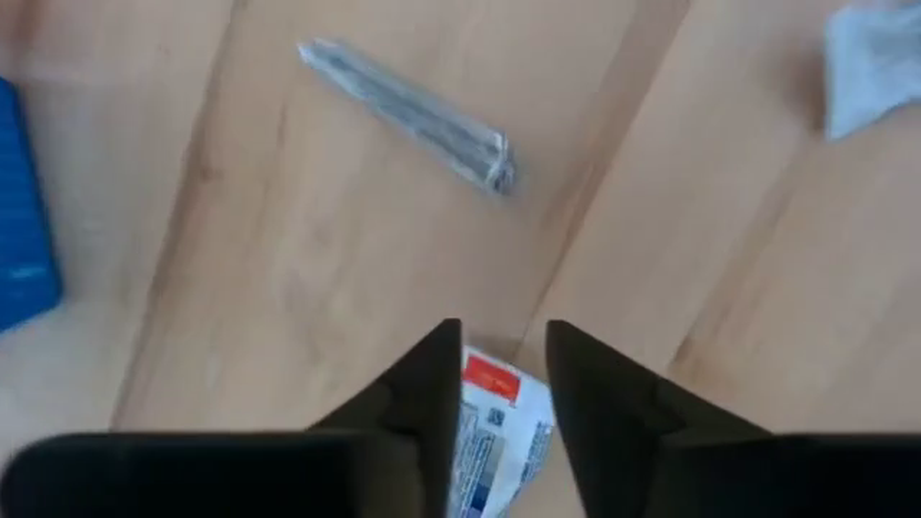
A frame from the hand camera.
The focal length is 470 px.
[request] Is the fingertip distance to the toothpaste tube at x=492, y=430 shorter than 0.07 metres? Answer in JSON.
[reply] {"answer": true}
